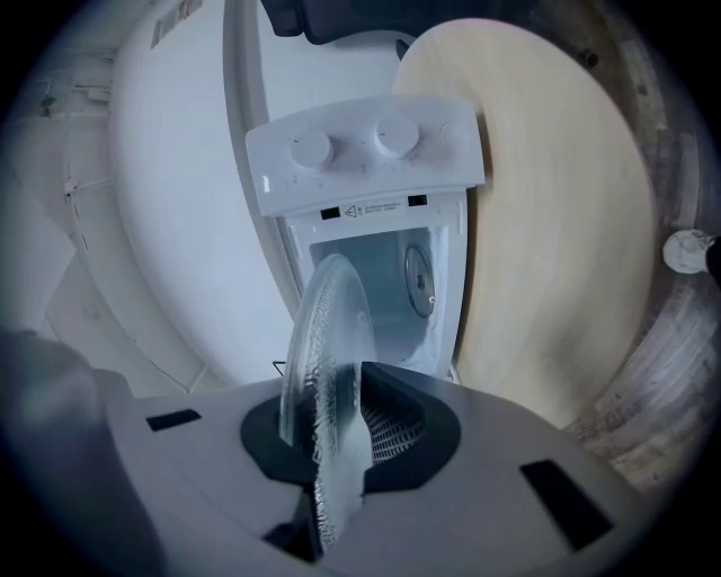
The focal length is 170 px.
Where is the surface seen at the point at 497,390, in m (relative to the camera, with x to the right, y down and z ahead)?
(0.187, 0.144, 0.172)

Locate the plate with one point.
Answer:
(325, 334)

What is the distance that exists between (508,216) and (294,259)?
257 millimetres

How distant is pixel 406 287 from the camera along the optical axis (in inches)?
19.55

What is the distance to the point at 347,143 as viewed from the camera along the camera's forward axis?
0.424ft

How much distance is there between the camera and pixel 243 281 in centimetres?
97.5

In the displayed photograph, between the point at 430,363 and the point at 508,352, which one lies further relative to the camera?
the point at 430,363

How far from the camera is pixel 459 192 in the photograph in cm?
17.1

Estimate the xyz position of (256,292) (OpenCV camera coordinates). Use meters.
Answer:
(-0.682, 0.052, 1.018)

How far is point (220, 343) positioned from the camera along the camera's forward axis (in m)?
1.356

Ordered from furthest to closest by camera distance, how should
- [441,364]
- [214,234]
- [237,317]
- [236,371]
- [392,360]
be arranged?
1. [236,371]
2. [237,317]
3. [214,234]
4. [392,360]
5. [441,364]

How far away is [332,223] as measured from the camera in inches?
7.66

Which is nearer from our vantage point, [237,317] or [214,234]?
[214,234]

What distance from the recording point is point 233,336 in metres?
1.278

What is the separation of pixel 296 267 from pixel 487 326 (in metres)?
0.274

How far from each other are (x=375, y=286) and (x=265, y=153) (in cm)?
43.0

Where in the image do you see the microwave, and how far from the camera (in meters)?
[366, 209], 0.186 meters

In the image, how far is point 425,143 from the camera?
0.128 metres

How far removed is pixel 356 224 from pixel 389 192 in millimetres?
54
